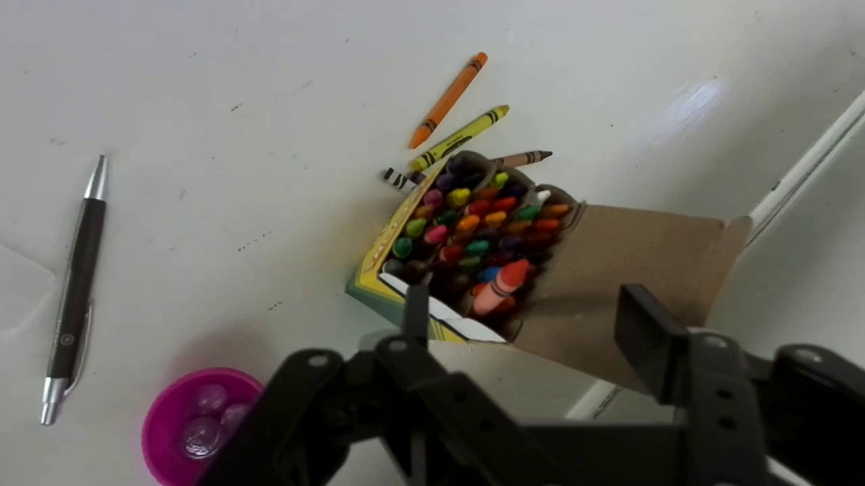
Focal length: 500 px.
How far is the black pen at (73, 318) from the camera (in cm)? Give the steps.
Actual size ~ 13.7 cm
Opposite edges: (54, 421), (105, 156)
Size in the image = sqrt((105 - 54)**2 + (421 - 156)**2) = 270 px
Distance from the camera = focal length * actual size / size in the image = 500 * 13.7 / 270 = 25.4 cm
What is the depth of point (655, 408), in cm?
34.5
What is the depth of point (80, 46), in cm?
27.3
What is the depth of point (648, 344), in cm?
14.3
